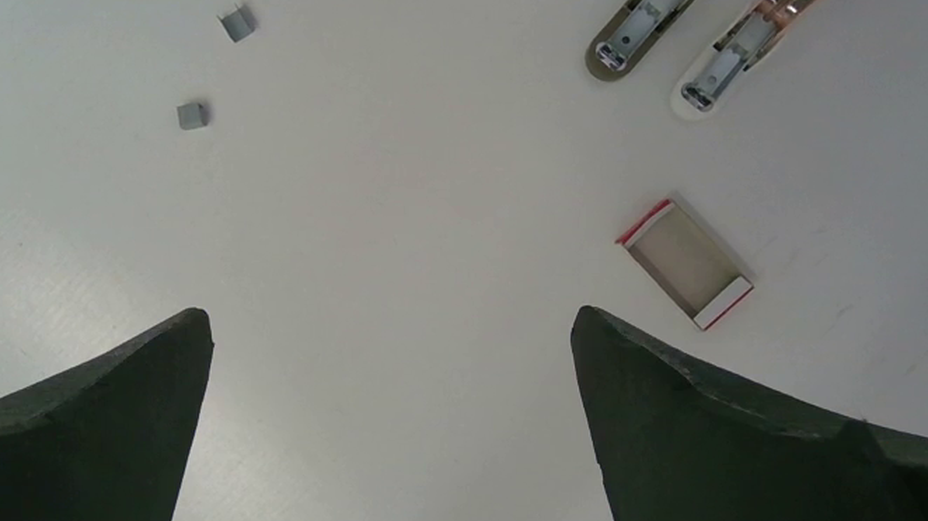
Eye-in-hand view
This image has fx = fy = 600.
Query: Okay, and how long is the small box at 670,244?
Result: around 6.7 cm
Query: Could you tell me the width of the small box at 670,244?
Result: around 3.9 cm
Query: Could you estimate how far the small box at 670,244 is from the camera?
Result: around 33.5 cm
